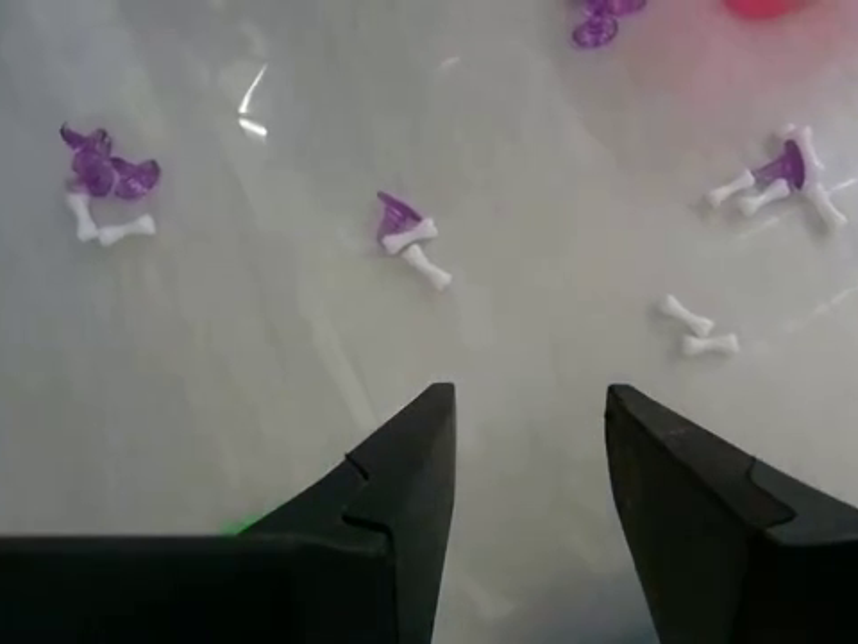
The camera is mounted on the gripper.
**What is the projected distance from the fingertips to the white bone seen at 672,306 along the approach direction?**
14.8 centimetres

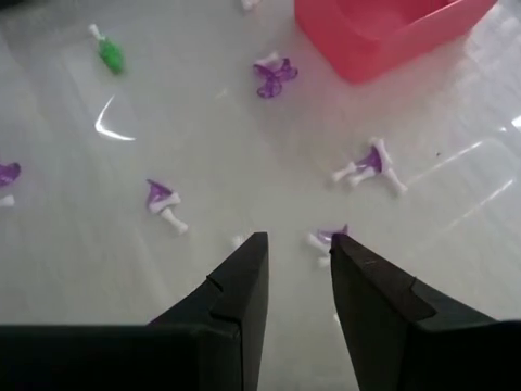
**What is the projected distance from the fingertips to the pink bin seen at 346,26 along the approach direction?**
21.5 centimetres

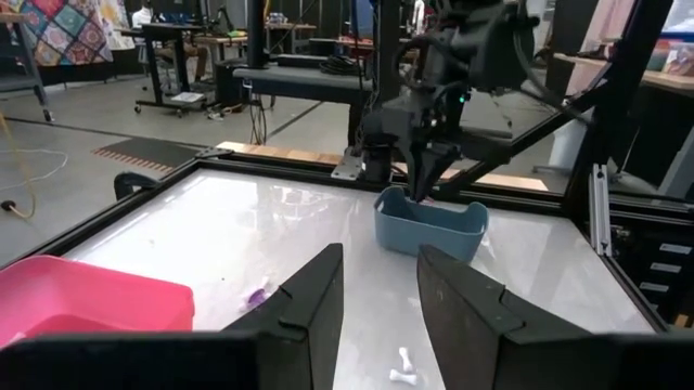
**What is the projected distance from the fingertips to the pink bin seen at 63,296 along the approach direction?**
19.8 centimetres

